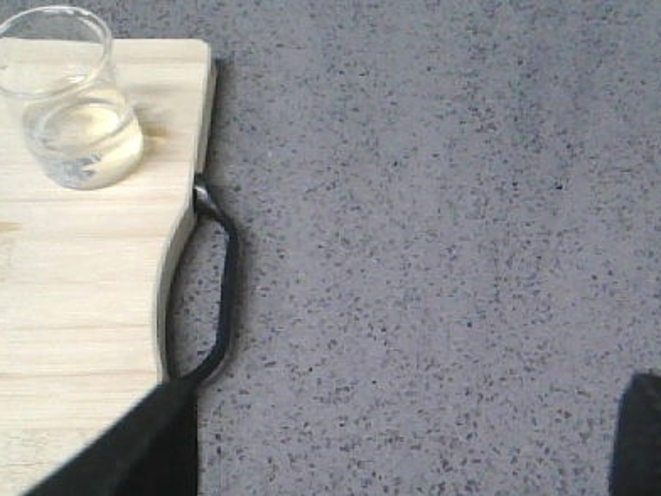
Q1. How far away does the surface at (660, 83) sit from the point where this was shot (mm)?
A1. 405 mm

Q2. How far away does the surface at (112, 294) sit from the point where this was shot (mm)?
A2. 335 mm

Q3. How far away does the surface at (506, 4) sit from the point where this was shot (mm)?
A3. 443 mm

